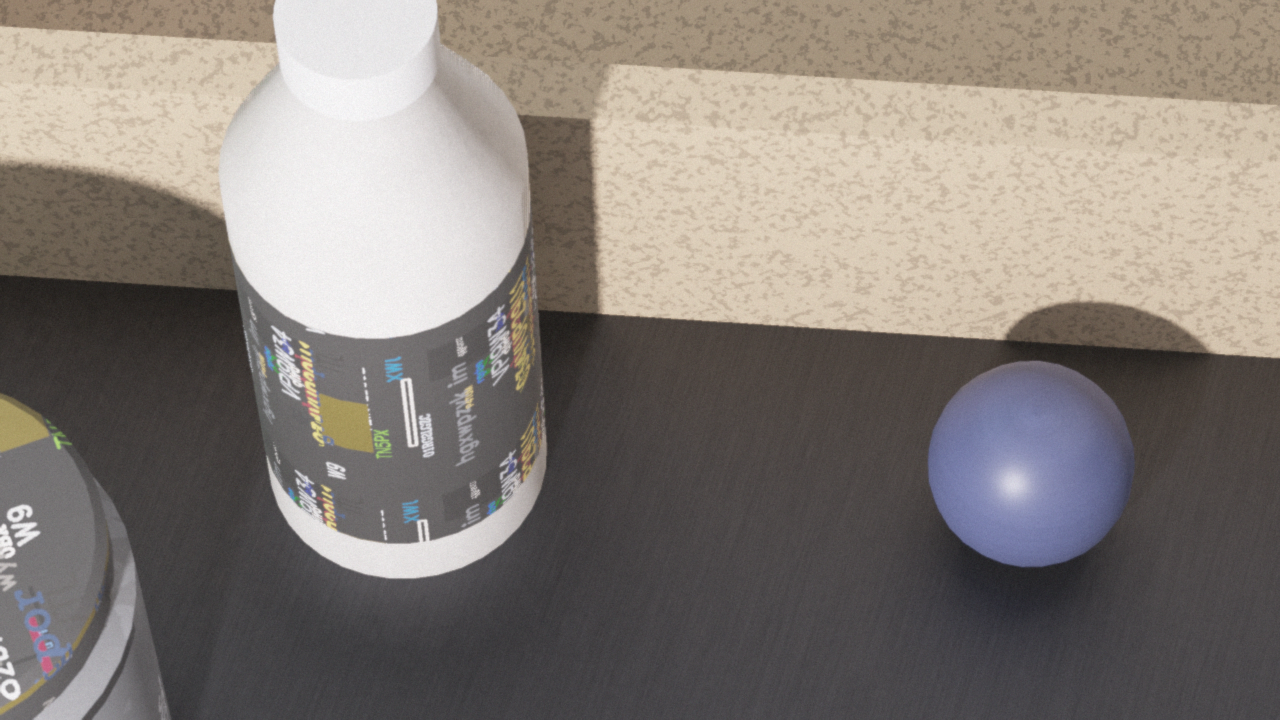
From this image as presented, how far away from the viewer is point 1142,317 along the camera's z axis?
953mm

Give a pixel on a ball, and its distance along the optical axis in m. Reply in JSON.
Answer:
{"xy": [1031, 464], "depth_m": 0.903}

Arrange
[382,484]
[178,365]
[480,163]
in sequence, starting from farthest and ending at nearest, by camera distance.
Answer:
[178,365], [382,484], [480,163]

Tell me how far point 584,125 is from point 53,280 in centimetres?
13.9

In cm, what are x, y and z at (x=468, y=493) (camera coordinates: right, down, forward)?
(-3.5, 2.7, 91.4)

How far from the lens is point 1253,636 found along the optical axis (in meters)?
0.927

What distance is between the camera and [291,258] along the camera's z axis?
2.759 ft

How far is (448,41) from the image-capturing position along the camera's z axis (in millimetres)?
1005

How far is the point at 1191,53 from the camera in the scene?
1.000m

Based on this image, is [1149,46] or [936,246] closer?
[936,246]

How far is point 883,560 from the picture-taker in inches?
36.91

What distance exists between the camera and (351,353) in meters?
0.860

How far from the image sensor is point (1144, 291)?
0.944 meters

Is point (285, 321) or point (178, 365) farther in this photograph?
point (178, 365)

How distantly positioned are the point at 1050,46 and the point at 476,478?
0.182 m

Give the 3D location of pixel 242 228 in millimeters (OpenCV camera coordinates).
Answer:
(-76, -25, 847)

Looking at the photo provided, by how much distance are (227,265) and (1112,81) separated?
20.2 centimetres

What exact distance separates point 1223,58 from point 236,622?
0.257m
